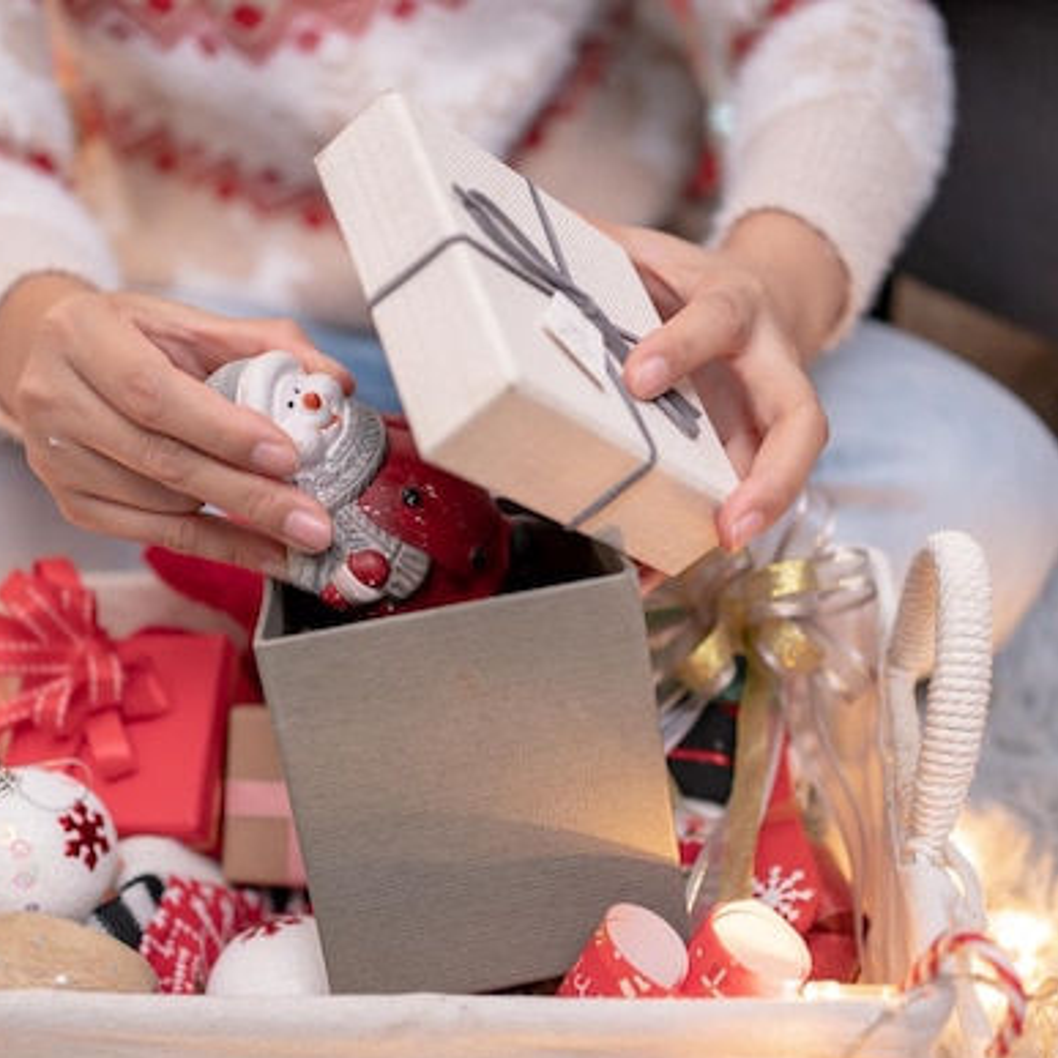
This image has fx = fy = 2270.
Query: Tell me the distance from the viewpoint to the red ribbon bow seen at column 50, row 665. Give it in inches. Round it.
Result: 35 inches
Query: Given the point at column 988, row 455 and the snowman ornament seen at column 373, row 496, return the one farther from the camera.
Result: the point at column 988, row 455
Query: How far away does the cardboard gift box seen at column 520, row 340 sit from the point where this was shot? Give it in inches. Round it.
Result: 26 inches
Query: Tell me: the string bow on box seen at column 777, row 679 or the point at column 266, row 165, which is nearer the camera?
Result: the string bow on box seen at column 777, row 679
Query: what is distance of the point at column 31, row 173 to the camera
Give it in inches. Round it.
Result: 39 inches
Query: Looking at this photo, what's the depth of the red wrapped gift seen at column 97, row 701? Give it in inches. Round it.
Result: 35 inches
